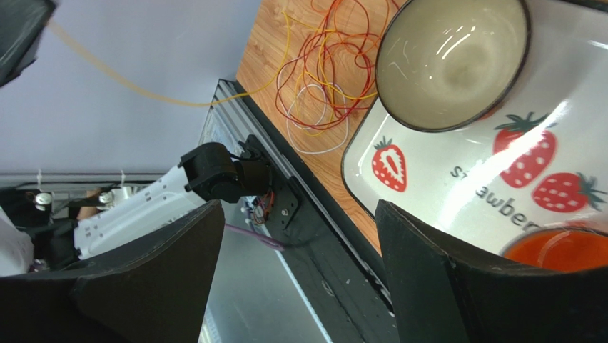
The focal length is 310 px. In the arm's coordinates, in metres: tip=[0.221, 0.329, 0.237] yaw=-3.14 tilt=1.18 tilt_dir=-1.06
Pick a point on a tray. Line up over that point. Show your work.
Tray: at (486, 191)
Spot straight below the gripper: (481, 196)
Gap right in the picture ≈ 0.005 m
Gap up in the picture ≈ 0.005 m
Picture right, in the arm's axes = (cos(yaw), sin(yaw)) = (cos(-3.14), sin(-3.14)) = (-1.000, -0.002)
Picture up, in the arm's axes = (-sin(yaw), cos(yaw)) = (0.002, -1.000)
Move = gap right · picture right + gap up · picture up = 0.005 · (-1.000, -0.002) + 0.005 · (0.002, -1.000) = (-0.005, -0.005) m
Target = tip + move = (0.221, 0.329) + (-0.005, -0.005) = (0.216, 0.324) m
Distance to move = √((-0.005)² + (-0.005)²) = 0.007 m
Lined up before the move (within 0.02 m)? 0.007 < 0.02, so yes
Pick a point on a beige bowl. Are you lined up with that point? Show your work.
Beige bowl: at (452, 51)
Spot straight below the gripper: (481, 196)
Gap right in the picture ≈ -0.012 m
Gap up in the picture ≈ 0.141 m
Picture right, in the arm's axes = (cos(yaw), sin(yaw)) = (cos(-3.14), sin(-3.14)) = (-1.000, -0.002)
Picture up, in the arm's axes = (-sin(yaw), cos(yaw)) = (0.002, -1.000)
Move = gap right · picture right + gap up · picture up = -0.012 · (-1.000, -0.002) + 0.141 · (0.002, -1.000) = (0.012, -0.141) m
Target = tip + move = (0.221, 0.329) + (0.012, -0.141) = (0.233, 0.188) m
Distance to move = √(0.012² + (-0.141)²) = 0.142 m
Lined up (within 0.02 m)? 0.142 ≥ 0.02, so no
